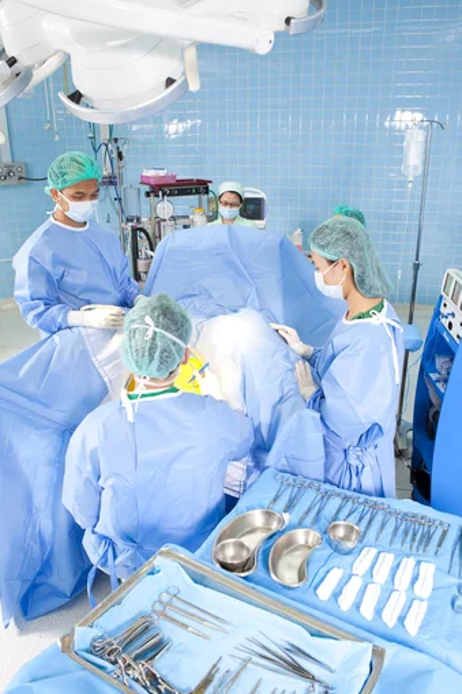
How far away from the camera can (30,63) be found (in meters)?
1.11

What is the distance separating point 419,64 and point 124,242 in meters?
2.85

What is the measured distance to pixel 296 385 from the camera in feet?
6.70

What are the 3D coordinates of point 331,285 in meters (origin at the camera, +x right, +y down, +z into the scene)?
(0.35, -0.21, 1.97)

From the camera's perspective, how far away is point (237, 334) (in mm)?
2191

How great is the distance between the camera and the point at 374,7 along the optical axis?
470 centimetres

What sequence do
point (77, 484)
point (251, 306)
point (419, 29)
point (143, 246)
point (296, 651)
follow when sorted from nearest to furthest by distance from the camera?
point (296, 651)
point (77, 484)
point (251, 306)
point (143, 246)
point (419, 29)

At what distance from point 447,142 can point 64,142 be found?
3.64 meters

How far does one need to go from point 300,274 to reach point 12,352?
9.95 feet

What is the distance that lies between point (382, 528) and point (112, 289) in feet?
5.42

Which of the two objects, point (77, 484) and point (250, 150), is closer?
point (77, 484)

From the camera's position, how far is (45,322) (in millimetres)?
2290

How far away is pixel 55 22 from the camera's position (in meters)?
1.03

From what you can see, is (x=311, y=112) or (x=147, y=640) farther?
(x=311, y=112)

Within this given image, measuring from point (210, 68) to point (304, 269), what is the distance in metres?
3.33

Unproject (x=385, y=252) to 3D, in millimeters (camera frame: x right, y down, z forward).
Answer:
(1421, -867, 5272)

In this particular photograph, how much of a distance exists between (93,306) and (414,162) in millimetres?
1888

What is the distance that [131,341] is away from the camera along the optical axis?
1561 mm

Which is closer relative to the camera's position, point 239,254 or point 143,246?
point 239,254

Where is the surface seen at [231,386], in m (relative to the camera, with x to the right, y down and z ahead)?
(0.00, 0.15, 2.11)

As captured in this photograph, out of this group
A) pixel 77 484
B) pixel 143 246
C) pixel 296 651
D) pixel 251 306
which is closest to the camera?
pixel 296 651

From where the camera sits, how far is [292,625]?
114 cm

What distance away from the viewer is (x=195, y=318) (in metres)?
2.44
